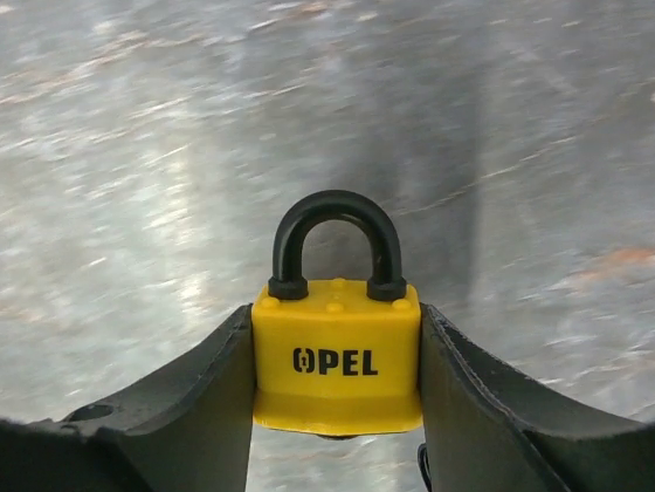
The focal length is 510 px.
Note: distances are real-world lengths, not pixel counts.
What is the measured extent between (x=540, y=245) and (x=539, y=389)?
3.29 inches

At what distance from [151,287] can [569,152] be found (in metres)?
0.140

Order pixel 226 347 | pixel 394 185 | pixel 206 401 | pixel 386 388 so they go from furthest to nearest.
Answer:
pixel 394 185 > pixel 386 388 > pixel 226 347 > pixel 206 401

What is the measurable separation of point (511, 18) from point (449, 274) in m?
0.077

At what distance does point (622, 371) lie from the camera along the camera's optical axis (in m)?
0.171

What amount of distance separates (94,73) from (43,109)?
2.0cm

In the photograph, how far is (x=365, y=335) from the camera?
0.127 metres

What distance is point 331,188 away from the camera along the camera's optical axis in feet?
0.515

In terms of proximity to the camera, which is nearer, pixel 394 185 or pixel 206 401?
pixel 206 401

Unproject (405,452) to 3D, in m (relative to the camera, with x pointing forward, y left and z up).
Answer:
(0.190, -0.030, -0.079)

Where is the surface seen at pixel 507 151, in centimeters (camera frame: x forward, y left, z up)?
(14.9, -5.4, 2.8)

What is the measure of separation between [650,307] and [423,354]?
9.1 cm

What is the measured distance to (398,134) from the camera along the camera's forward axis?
0.150 meters

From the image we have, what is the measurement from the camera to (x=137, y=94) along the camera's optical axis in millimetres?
152

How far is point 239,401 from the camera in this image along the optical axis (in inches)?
4.26

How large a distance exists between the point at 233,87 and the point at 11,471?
0.126 metres

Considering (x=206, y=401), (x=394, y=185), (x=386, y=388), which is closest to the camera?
(x=206, y=401)

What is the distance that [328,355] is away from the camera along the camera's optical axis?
12.8 cm

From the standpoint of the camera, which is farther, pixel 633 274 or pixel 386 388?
pixel 633 274

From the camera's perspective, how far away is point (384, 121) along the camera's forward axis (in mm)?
149

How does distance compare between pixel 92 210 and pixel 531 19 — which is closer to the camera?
pixel 531 19

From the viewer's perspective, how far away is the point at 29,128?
0.158 meters

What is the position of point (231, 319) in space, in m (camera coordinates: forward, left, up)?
(0.130, 0.025, -0.019)
